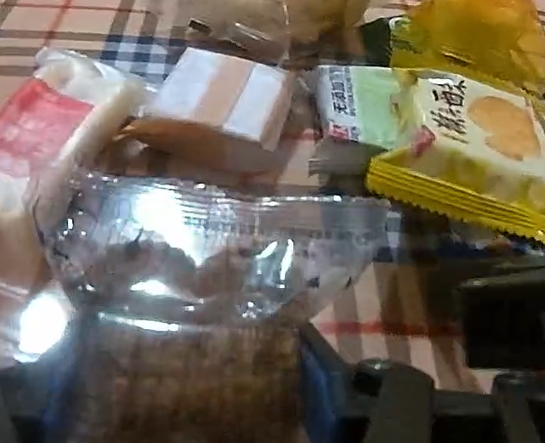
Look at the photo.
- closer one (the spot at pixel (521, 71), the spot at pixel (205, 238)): The spot at pixel (205, 238).
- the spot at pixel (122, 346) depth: 0.122 m.
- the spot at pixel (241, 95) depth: 0.244 m.
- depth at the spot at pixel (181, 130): 0.232 m.
